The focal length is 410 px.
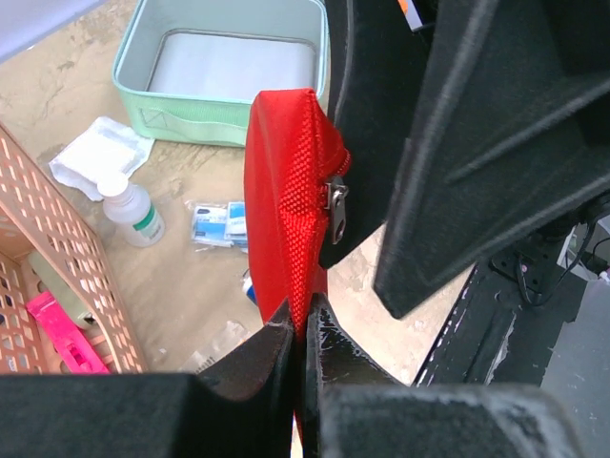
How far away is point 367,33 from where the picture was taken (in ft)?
0.444

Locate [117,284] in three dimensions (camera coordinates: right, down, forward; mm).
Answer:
(-203, 61, 456)

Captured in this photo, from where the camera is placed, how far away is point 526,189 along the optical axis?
10.6 cm

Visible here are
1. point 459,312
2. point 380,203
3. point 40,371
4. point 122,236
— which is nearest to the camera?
point 380,203

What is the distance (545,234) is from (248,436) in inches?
20.60

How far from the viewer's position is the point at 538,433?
3.1 centimetres

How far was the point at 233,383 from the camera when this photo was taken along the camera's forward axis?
0.245ft

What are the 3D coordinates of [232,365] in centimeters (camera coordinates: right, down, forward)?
(-1.5, 2.8, 8.4)

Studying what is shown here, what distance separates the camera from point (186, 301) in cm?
45.0

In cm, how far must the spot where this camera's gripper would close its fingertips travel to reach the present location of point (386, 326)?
31.9

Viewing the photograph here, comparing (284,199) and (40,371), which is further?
(40,371)

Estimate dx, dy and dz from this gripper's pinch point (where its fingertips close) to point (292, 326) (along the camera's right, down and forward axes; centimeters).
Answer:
(-0.5, 0.0, -3.6)

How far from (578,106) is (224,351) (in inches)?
15.47

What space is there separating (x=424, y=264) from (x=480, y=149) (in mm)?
31

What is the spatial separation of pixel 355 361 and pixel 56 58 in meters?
0.709

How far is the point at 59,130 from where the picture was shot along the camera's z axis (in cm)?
55.7

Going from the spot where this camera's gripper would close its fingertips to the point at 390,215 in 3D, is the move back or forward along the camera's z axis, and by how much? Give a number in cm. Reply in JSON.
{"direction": "back", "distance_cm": 4.8}

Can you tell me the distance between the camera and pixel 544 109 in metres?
0.097

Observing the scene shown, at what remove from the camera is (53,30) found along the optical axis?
65.9 centimetres

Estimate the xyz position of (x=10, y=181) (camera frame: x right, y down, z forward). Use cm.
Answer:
(-19.9, -3.2, 28.8)

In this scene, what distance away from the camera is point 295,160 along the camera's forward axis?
0.114m

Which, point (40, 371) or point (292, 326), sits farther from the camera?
point (40, 371)

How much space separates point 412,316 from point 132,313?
301 mm

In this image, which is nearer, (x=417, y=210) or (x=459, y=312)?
(x=417, y=210)

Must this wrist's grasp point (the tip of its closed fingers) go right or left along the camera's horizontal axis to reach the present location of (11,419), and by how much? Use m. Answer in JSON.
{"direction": "left", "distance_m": 0.025}

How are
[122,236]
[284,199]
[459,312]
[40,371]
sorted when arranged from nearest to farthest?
[284,199] → [40,371] → [459,312] → [122,236]

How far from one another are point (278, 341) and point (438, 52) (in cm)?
7.7
